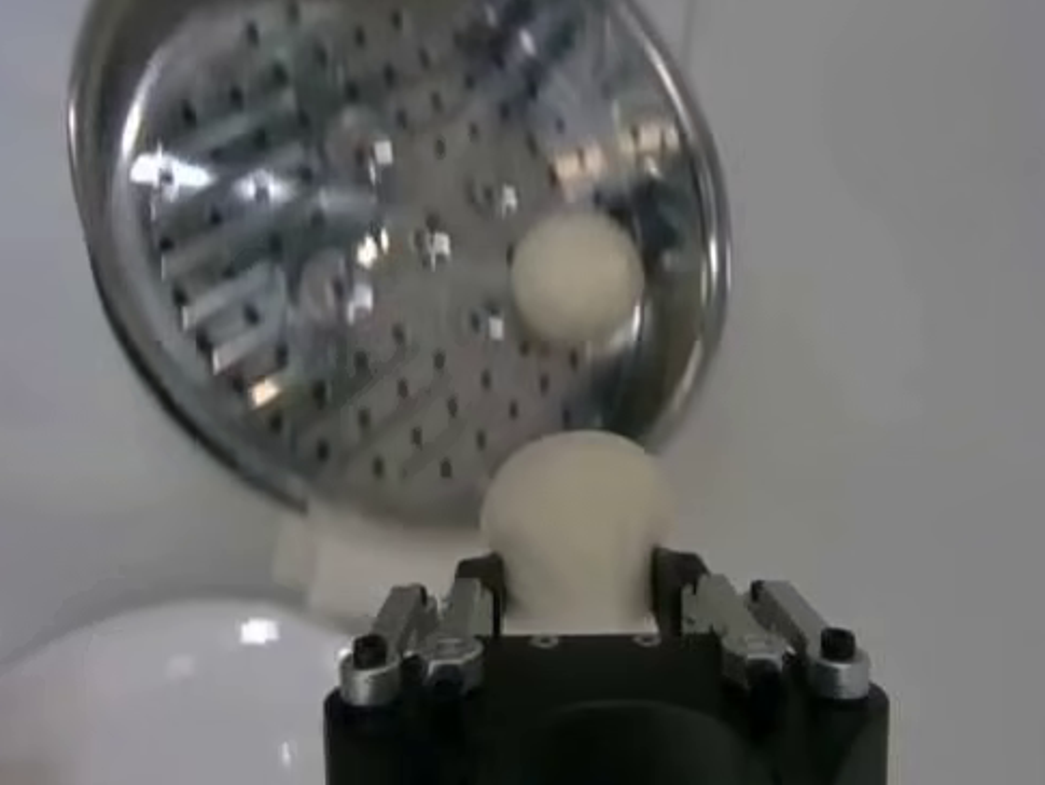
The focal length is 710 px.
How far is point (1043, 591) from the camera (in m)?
0.655
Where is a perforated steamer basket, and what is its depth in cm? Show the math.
Pixel: (332, 145)
Edge pixels: (93, 258), (727, 258)
Size in the image = 727 - 93 = 634 px
Actual size ≈ 28.9 cm
Distance from the camera = focal length * actual size / size in the image = 710 * 28.9 / 634 = 32.4 cm
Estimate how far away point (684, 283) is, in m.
0.375
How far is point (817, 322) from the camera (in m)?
0.572
